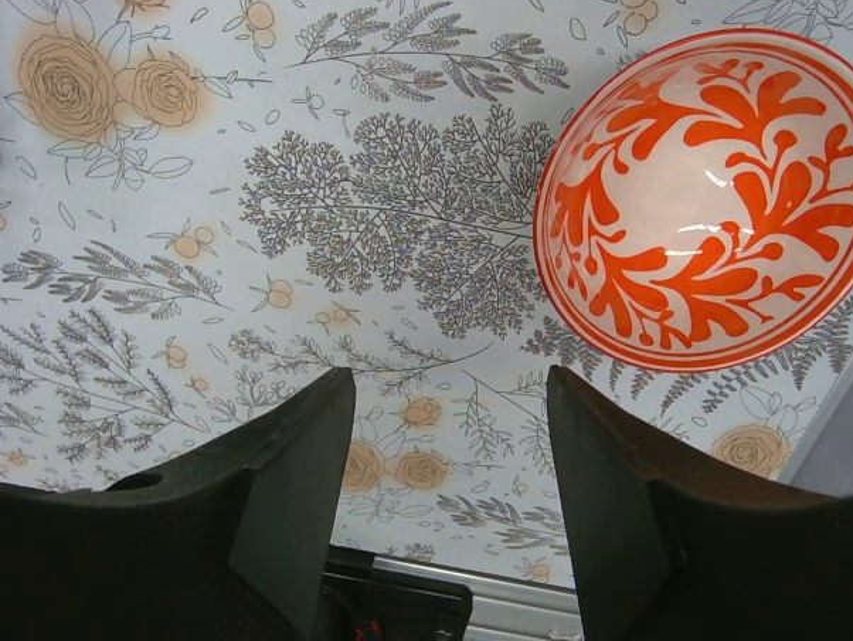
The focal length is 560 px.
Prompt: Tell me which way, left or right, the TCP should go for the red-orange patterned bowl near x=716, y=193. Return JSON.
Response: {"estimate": "right"}

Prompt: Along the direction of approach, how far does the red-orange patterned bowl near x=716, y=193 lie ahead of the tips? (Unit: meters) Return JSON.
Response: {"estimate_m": 0.093}

